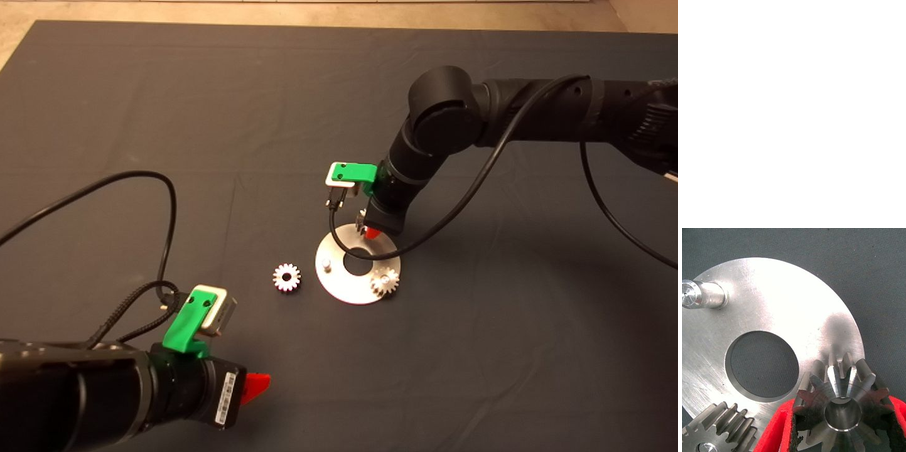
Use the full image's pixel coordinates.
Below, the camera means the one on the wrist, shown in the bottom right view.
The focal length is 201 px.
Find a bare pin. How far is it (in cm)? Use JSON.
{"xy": [695, 296], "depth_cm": 10.3}
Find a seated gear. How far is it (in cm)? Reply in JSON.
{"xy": [713, 448], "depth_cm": 12.3}
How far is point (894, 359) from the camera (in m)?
0.133
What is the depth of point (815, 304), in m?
0.121
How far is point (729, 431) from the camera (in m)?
0.124
